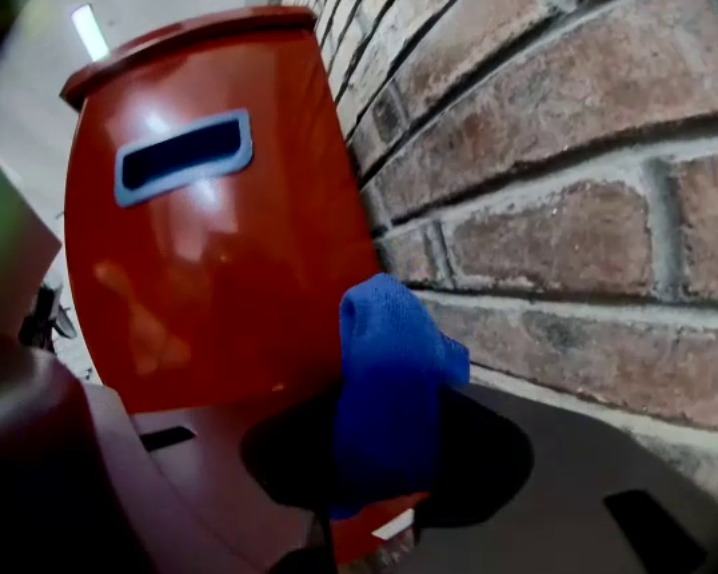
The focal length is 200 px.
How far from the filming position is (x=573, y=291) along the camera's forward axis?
0.06 m

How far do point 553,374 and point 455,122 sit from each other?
0.488 ft

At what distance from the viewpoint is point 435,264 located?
14.0cm

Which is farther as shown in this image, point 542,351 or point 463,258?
point 463,258

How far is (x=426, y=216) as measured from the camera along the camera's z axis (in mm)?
133

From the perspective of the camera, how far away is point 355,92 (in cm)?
15.4

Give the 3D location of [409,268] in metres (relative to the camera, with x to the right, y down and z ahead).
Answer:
(0.044, -0.016, 0.175)

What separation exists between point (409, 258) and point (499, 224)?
0.297ft

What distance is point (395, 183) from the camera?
0.500ft

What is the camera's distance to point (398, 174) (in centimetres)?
14.5

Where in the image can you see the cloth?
(391,386)

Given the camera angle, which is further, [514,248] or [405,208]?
[405,208]

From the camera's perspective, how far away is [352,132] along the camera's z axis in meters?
0.19

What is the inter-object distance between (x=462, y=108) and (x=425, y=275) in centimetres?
11.8

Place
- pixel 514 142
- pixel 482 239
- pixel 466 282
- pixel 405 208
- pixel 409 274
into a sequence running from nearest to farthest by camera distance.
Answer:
pixel 514 142, pixel 482 239, pixel 466 282, pixel 405 208, pixel 409 274

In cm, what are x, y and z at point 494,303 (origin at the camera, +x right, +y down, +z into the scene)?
(7.8, 1.1, 10.1)

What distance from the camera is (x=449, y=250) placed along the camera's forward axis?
12.3 cm

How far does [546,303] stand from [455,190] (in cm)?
8.0
